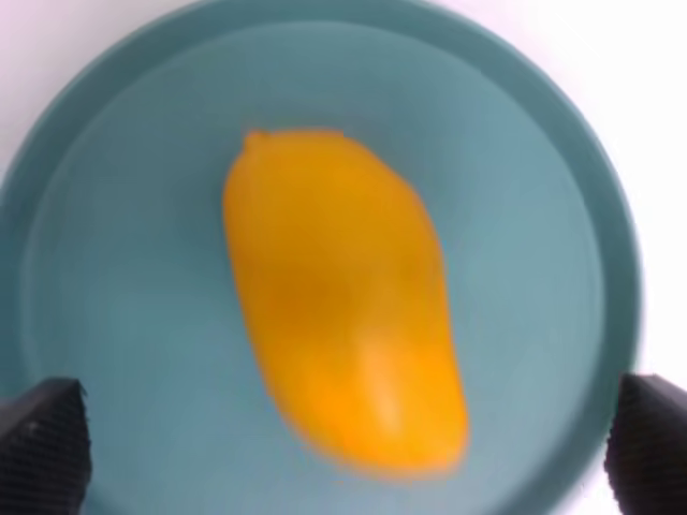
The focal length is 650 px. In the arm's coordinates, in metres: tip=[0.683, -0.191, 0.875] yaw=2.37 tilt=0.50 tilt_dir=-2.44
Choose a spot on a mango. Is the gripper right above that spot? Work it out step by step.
Mango: pixel (341, 297)
Where the gripper would land: (333, 387)
Offset right in the picture: about 0.002 m
Offset up in the picture: about 0.025 m
Picture right, in the arm's axes = (cos(yaw), sin(yaw)) = (cos(2.37), sin(2.37)) = (-0.717, 0.697)
Picture up, in the arm's axes = (-sin(yaw), cos(yaw)) = (-0.697, -0.717)
Move = offset right * picture right + offset up * picture up = 0.002 * (-0.717, 0.697) + 0.025 * (-0.697, -0.717) = (-0.019, -0.017) m
Goal = tip + move = (0.683, -0.191) + (-0.019, -0.017) = (0.664, -0.208) m
Distance to move = sqrt((-0.019)^2 + (-0.017)^2) = 0.025 m
Lined up (within 0.02 m)? 0.025 >= 0.02, so no
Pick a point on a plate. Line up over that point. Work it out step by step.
Plate: pixel (537, 215)
Where the gripper would land: (333, 387)
Offset right in the picture: about 0.080 m
Offset up in the picture: about 0.060 m
Picture right, in the arm's axes = (cos(yaw), sin(yaw)) = (cos(2.37), sin(2.37)) = (-0.717, 0.697)
Picture up, in the arm's axes = (-sin(yaw), cos(yaw)) = (-0.697, -0.717)
Move = offset right * picture right + offset up * picture up = 0.080 * (-0.717, 0.697) + 0.060 * (-0.697, -0.717) = (-0.099, 0.013) m
Goal = tip + move = (0.683, -0.191) + (-0.099, 0.013) = (0.584, -0.178) m
Distance to move = sqrt((-0.099)^2 + 0.013^2) = 0.100 m
Lined up before the move (within 0.02 m)? 0.100 >= 0.02, so no
